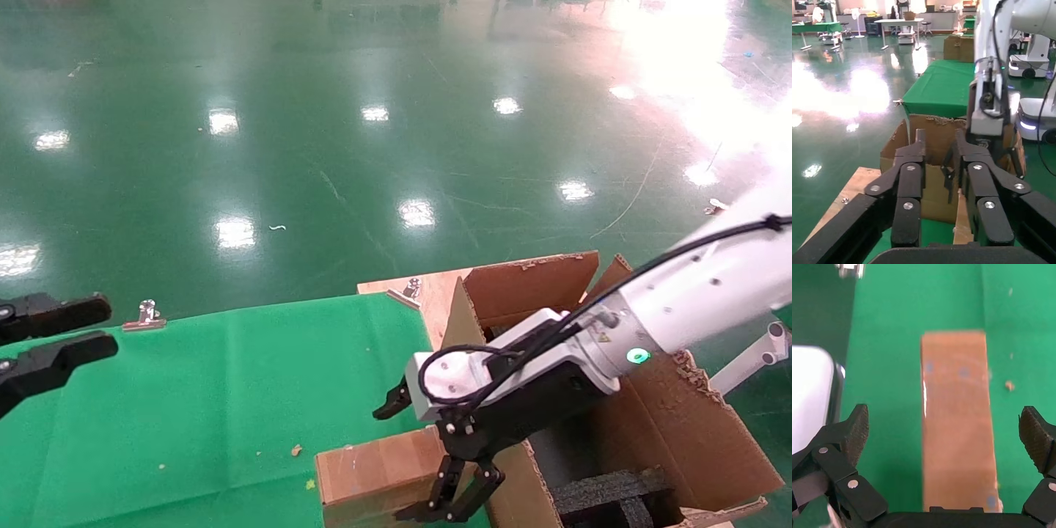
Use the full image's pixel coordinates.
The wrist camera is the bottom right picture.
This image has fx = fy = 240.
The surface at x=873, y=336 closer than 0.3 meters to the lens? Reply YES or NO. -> NO
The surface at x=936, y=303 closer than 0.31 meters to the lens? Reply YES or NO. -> NO
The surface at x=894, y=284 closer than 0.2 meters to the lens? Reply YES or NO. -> NO
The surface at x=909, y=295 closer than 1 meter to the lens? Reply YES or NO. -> YES
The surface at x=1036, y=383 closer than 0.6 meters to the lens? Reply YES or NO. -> YES
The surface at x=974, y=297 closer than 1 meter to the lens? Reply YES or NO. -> YES
